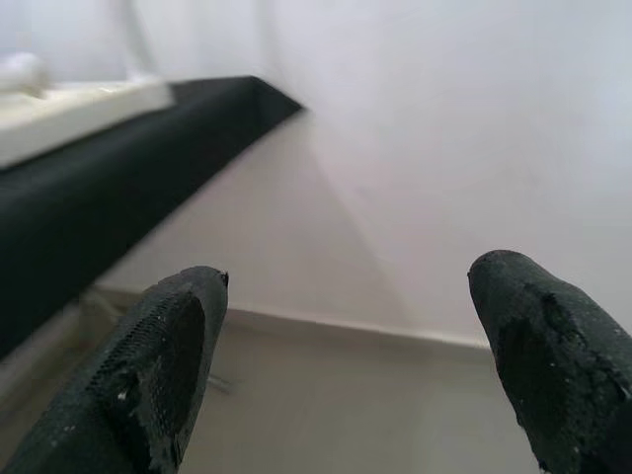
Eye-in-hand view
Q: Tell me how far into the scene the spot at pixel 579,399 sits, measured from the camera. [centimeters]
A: About 6 centimeters.
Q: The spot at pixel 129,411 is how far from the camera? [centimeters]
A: 6 centimeters from the camera.
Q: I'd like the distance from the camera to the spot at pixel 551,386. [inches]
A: Roughly 3 inches from the viewpoint.
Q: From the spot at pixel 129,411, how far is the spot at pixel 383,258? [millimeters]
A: About 793 millimeters.
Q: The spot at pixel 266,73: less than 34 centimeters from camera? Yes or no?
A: no
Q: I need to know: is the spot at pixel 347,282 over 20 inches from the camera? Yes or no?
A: yes
